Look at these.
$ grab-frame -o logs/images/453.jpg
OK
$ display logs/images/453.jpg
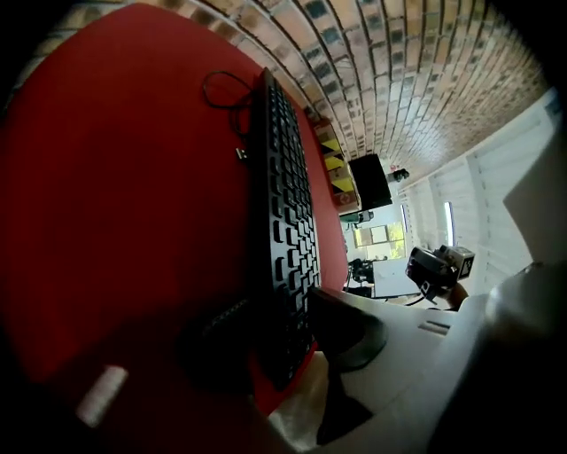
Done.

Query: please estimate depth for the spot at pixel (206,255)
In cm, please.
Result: 7
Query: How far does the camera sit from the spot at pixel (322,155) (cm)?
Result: 46
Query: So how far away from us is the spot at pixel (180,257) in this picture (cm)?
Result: 6
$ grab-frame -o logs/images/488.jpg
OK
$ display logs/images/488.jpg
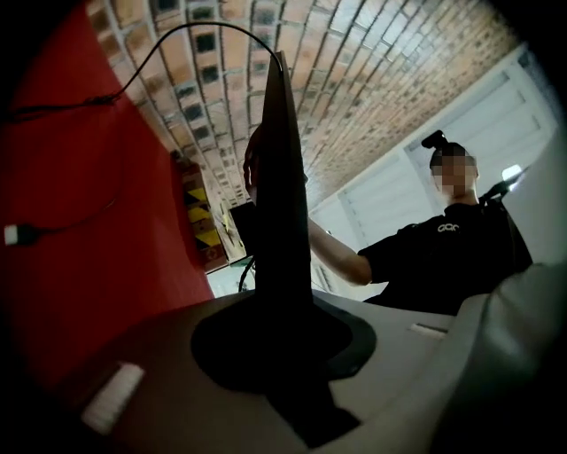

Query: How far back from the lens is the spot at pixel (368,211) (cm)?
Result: 235
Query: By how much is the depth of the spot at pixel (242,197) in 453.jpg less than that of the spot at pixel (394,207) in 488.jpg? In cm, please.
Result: 169
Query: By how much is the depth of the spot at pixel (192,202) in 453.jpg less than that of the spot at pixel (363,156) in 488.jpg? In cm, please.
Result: 98
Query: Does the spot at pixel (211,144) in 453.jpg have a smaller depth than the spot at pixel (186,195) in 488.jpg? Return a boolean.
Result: true
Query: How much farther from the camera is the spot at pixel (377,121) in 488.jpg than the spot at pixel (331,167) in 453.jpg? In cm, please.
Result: 10
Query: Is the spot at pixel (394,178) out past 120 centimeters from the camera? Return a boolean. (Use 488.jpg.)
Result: true
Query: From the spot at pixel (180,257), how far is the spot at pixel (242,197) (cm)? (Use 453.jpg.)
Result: 6
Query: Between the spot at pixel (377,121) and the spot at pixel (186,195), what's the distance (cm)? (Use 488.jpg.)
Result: 102
